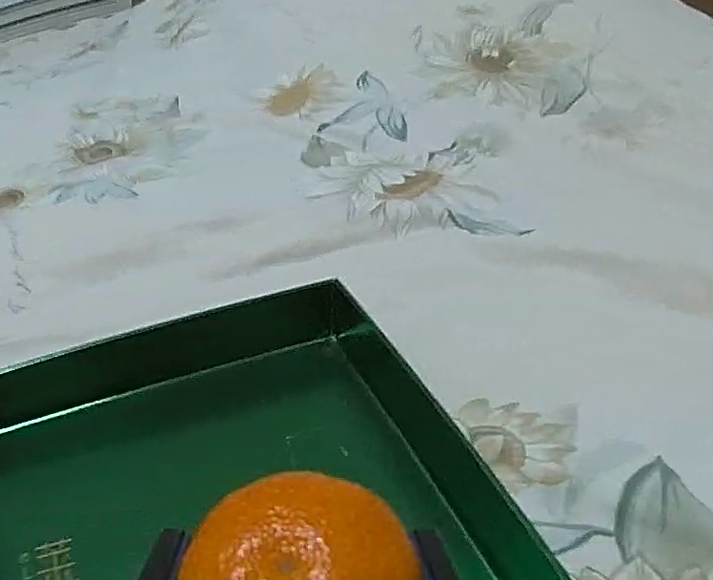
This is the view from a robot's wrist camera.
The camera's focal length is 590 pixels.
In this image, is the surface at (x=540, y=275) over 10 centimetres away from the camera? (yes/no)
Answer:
yes
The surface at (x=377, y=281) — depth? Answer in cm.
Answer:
31.5
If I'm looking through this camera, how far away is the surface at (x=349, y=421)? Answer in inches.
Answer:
9.5
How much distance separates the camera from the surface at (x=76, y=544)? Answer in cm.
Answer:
18.2
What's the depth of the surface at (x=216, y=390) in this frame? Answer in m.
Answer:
0.255
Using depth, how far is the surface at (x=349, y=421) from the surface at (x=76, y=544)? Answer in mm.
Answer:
121
